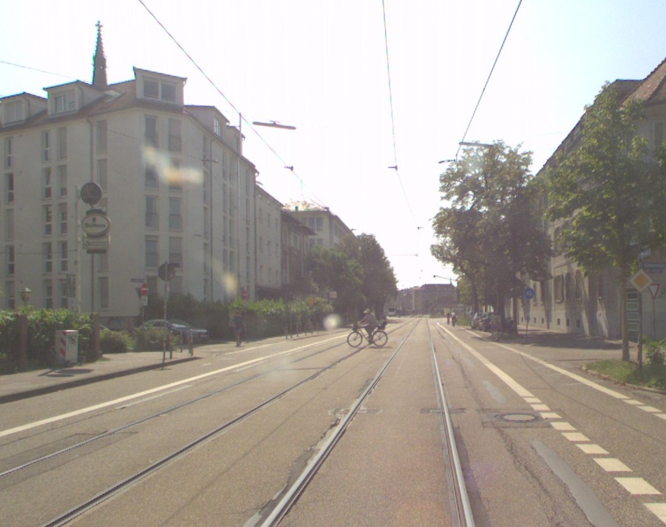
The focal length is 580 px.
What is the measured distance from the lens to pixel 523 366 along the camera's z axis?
15.7 meters

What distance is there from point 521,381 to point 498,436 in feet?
18.9

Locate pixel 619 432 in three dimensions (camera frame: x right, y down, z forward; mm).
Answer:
(3640, 2098, 6719)

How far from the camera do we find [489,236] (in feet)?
123

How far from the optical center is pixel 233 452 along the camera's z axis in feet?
21.3

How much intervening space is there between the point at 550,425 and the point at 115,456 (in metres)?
5.29

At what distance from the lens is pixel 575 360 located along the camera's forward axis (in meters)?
17.7

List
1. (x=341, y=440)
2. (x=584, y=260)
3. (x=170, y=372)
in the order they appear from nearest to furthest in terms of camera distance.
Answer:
(x=341, y=440), (x=584, y=260), (x=170, y=372)

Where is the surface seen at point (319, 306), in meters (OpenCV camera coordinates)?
(-0.94, 4.24, 57.98)

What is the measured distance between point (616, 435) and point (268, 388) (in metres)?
7.33

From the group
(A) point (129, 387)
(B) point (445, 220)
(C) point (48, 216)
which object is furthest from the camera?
(C) point (48, 216)

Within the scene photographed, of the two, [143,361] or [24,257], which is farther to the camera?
[24,257]

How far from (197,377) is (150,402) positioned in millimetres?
4165

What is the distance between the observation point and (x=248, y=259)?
187ft

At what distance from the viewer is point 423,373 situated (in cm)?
1424

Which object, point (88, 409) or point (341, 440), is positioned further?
point (88, 409)

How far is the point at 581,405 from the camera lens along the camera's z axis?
875 centimetres

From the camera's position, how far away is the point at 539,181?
15492mm

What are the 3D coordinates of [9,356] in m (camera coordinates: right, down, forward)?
(-8.23, 2.47, 16.66)

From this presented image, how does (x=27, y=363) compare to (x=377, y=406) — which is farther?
(x=27, y=363)

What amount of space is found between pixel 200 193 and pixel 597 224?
35711mm

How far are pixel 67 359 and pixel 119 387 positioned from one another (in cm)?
510

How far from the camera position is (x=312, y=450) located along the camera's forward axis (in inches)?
259
